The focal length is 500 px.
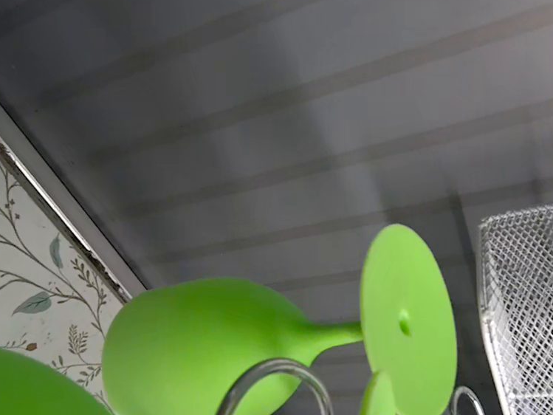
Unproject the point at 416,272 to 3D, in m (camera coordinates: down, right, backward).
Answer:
(0.026, 0.060, -0.204)

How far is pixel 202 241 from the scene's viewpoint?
499 millimetres

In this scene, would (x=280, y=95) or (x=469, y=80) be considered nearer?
(x=469, y=80)

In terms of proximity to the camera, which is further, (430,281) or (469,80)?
(469,80)

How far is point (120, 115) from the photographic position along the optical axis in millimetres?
441

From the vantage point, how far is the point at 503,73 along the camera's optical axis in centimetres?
31.7

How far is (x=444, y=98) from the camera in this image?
1.115ft

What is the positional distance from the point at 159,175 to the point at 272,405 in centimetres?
27.2

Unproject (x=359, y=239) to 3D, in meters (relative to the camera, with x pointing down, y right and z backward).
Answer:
(0.028, 0.076, -0.434)

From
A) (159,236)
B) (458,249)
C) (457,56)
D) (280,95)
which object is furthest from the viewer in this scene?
(159,236)

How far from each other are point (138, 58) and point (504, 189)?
11.52 inches

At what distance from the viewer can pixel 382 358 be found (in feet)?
0.567

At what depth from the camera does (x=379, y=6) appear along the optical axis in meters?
0.322

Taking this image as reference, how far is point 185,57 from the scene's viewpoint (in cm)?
39.0

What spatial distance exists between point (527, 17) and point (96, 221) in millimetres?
425

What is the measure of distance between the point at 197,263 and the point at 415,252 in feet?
1.134

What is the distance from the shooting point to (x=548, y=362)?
267 millimetres

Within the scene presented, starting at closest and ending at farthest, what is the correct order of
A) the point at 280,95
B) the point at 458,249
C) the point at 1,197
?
the point at 280,95
the point at 458,249
the point at 1,197

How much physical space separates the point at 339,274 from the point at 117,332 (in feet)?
0.839

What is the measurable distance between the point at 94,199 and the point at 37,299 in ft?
0.363

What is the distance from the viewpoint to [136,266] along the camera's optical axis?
1.817ft

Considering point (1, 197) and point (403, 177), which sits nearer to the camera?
point (403, 177)

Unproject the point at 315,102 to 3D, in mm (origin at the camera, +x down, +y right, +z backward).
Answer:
(-71, 32, -374)
